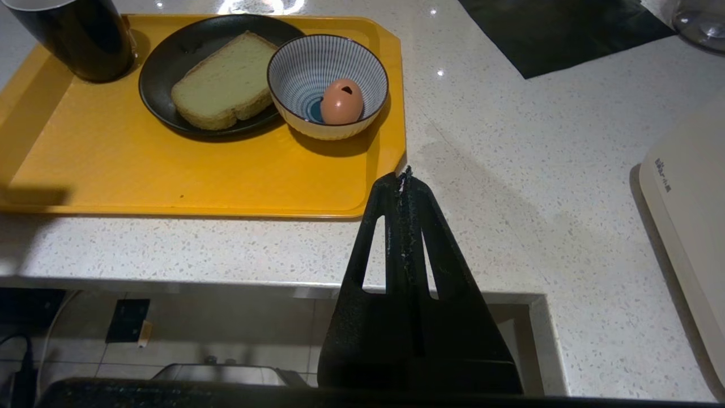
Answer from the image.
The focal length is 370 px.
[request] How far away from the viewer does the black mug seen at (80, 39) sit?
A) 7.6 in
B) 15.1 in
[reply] B
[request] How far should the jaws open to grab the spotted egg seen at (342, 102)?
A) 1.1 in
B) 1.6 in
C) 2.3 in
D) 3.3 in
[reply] B
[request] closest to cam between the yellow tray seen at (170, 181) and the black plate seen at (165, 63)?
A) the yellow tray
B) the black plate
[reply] A
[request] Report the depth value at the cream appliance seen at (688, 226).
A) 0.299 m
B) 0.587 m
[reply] A
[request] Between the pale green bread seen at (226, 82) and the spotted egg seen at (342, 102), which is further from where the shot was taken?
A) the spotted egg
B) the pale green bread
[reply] B
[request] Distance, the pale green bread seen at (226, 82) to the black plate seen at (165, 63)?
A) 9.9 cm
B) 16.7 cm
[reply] A
